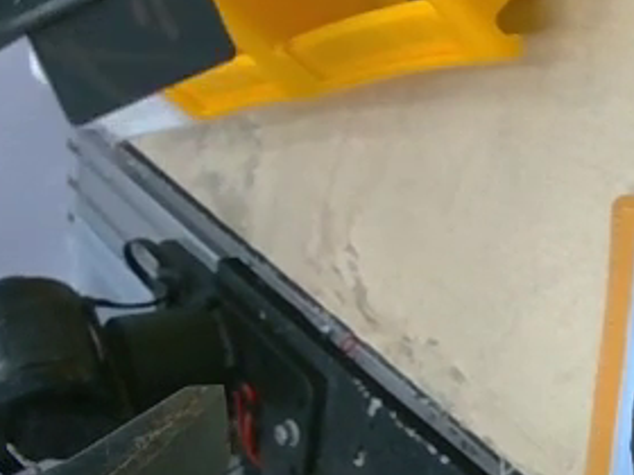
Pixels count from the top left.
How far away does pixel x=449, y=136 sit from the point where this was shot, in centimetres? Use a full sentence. In this image, the depth of pixel x=449, y=136 is roughly 37.4 centimetres.
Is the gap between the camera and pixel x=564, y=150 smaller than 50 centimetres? yes
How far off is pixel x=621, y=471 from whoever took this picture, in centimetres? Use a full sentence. Along the camera's viewing axis, pixel x=621, y=471 is 30.1 centimetres out.
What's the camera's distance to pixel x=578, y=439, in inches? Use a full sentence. Seen from the camera, pixel x=578, y=439 lies at a depth of 13.0 inches.
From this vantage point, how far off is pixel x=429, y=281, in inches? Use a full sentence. Pixel x=429, y=281 appears at a camera distance of 15.7 inches.
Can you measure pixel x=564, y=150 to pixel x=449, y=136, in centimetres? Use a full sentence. Pixel x=564, y=150 and pixel x=449, y=136 are 6.4 centimetres apart.
